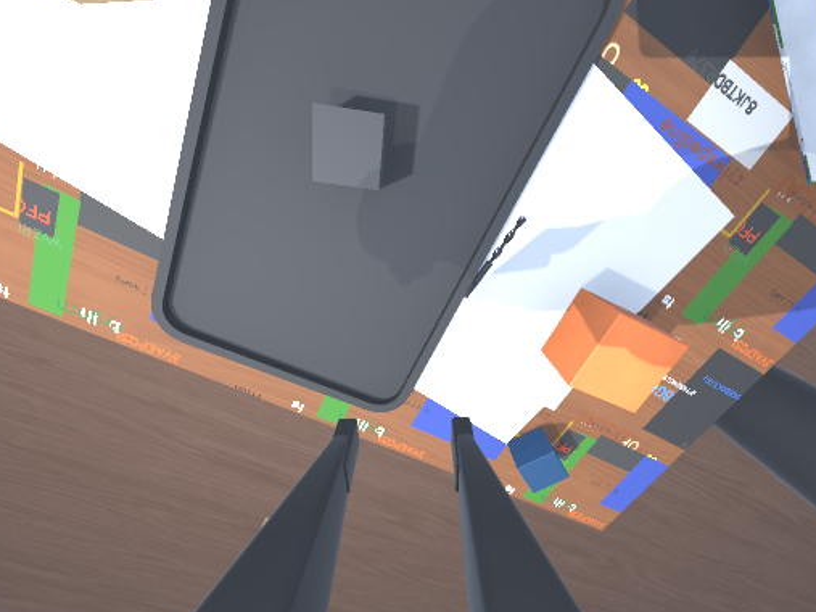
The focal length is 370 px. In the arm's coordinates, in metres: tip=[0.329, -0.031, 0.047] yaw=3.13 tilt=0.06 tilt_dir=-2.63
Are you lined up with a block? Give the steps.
Block: pixel (610, 351)
Spot straight below the gripper: (403, 318)
Gap right in the image ≈ 0.113 m
Gap up in the image ≈ -0.006 m
Image right, in the arm's axes = (cos(yaw), sin(yaw)) = (cos(3.13), sin(3.13)) = (-1.000, 0.012)
Image up, in the arm's axes = (-sin(yaw), cos(yaw)) = (-0.012, -1.000)
Move = gap right · image right + gap up · image up = 0.113 · (-1.000, 0.012) + (-0.006) · (-0.012, -1.000) = (-0.113, 0.007) m
Goal = tip + move = (0.329, -0.031) + (-0.113, 0.007) = (0.216, -0.024) m
Distance to move = √((-0.113)² + 0.007²) = 0.113 m
Lined up (within 0.02 m)? 0.113 ≥ 0.02, so no
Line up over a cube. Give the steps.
Cube: pixel (348, 147)
Spot straight below the gripper: (403, 318)
Gap right in the image ≈ -0.021 m
Gap up in the image ≈ 0.095 m
Image right, in the arm's axes = (cos(yaw), sin(yaw)) = (cos(3.13), sin(3.13)) = (-1.000, 0.012)
Image up, in the arm's axes = (-sin(yaw), cos(yaw)) = (-0.012, -1.000)
Move = gap right · image right + gap up · image up = -0.021 · (-1.000, 0.012) + 0.095 · (-0.012, -1.000) = (0.020, -0.095) m
Goal = tip + move = (0.329, -0.031) + (0.020, -0.095) = (0.349, -0.126) m
Distance to move = √(0.020² + (-0.095)²) = 0.097 m
Lined up before the move (within 0.02 m)? 0.097 ≥ 0.02, so no
